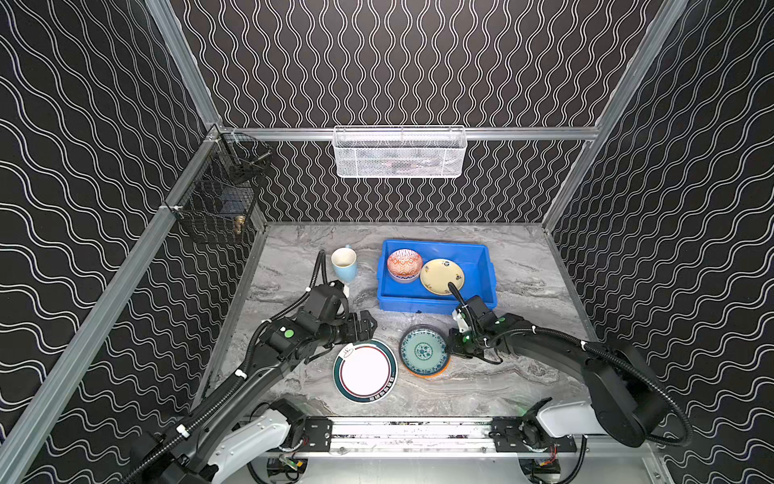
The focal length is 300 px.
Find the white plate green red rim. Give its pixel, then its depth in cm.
(365, 370), 85.0 cm
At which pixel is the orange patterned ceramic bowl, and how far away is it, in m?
(402, 263), 1.046 m
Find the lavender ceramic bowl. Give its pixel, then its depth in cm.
(399, 279), 97.8 cm
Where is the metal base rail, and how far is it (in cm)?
(339, 437), 76.9 cm
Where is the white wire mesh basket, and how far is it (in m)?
(397, 147), 0.605 m
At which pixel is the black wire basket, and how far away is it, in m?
(222, 197), 0.925 m
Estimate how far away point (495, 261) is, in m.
1.113
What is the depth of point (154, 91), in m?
0.703
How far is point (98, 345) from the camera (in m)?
0.526
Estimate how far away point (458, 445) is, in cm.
75.0
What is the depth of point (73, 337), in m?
0.510
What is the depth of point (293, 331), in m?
0.532
